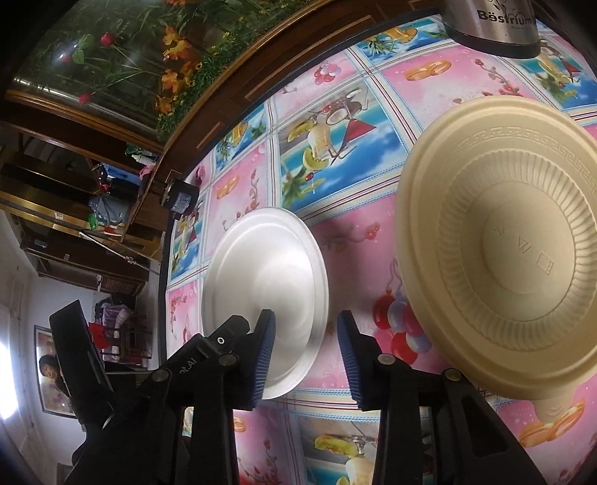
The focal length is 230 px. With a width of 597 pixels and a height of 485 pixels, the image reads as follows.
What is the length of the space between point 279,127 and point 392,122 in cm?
15.4

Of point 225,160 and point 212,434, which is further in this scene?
point 225,160

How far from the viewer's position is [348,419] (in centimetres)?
12.9

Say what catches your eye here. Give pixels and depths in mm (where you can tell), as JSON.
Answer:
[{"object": "cream bowl", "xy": [499, 246], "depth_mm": 97}, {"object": "steel kettle", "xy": [489, 22]}]

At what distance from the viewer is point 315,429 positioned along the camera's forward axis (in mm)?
141

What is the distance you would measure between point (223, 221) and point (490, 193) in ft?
0.939

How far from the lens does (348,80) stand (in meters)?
0.203

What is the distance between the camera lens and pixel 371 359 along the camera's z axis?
0.083 metres

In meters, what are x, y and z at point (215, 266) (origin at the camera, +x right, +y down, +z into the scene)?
(-0.078, 0.008, 0.190)

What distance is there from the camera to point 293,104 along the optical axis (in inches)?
10.02

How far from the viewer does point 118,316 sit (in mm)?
2378

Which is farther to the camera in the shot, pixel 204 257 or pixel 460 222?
pixel 204 257

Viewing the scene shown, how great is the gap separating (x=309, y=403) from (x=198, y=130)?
1.238m

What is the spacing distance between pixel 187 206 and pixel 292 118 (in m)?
0.239

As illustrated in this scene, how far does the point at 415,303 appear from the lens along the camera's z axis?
0.084 meters

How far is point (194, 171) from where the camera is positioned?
16.31 inches

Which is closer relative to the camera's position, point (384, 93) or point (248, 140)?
point (384, 93)

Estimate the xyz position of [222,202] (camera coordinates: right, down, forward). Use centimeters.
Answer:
(-11.4, -7.7, 30.1)
